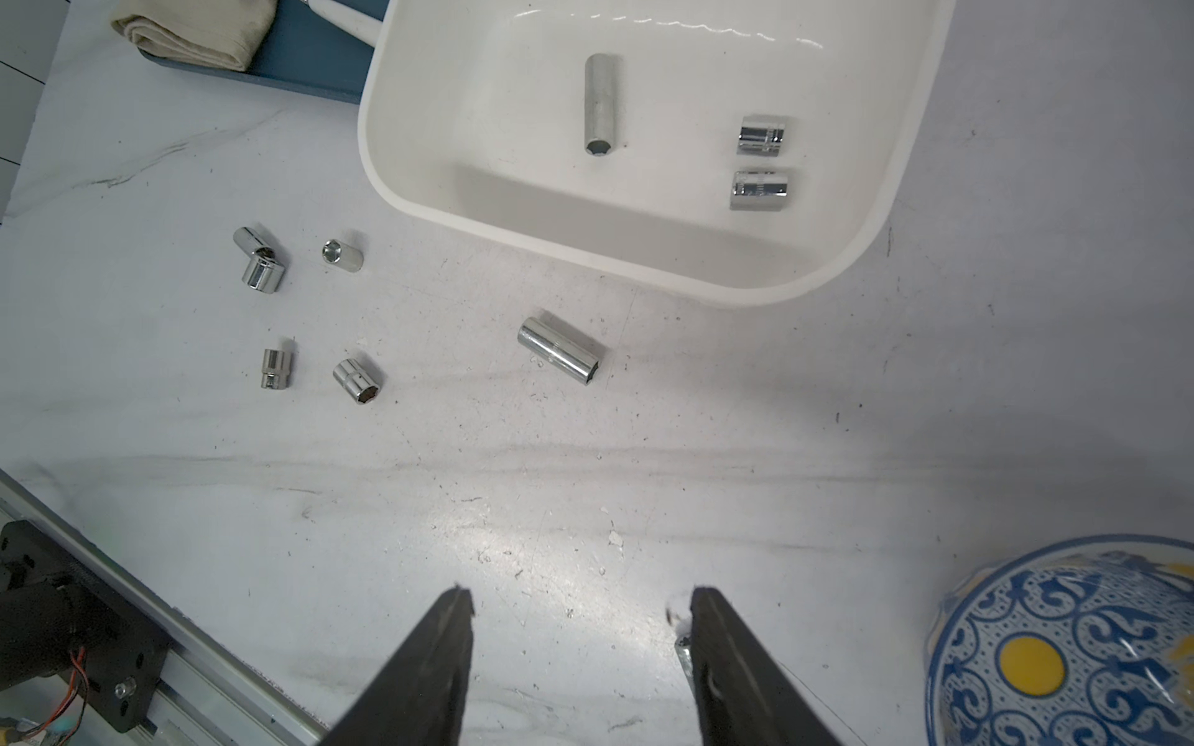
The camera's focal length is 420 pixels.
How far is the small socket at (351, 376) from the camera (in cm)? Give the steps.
Actual span ≈ 3.0 cm
Opposite edges: (339, 363), (372, 398)
Span in the image = √((372 − 339)² + (398 − 363)²) = 48 px
Depth = focal length × actual span / span in the image = 420 × 3.0 / 48 = 26.2 cm
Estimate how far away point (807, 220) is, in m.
0.216
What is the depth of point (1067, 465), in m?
0.186
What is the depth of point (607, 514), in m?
0.234
